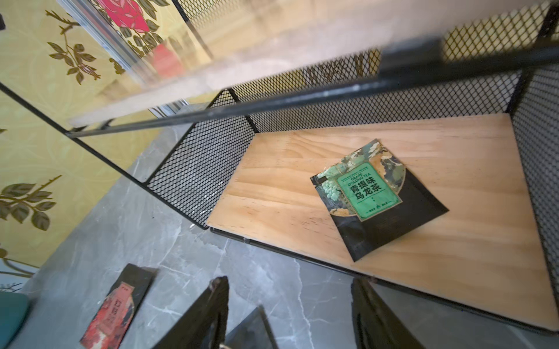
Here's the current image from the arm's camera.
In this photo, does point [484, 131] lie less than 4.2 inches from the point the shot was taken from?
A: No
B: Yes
A: No

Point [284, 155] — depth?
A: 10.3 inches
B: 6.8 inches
A: 10.3 inches

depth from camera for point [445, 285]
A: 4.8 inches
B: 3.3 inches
A: 4.8 inches

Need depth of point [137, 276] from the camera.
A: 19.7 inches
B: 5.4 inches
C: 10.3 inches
C: 10.3 inches

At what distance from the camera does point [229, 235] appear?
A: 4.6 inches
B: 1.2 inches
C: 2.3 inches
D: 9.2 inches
D: 9.2 inches

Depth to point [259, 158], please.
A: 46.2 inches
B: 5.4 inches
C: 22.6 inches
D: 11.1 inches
D: 11.1 inches

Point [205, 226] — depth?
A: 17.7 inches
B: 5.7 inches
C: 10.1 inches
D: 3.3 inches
C: 10.1 inches

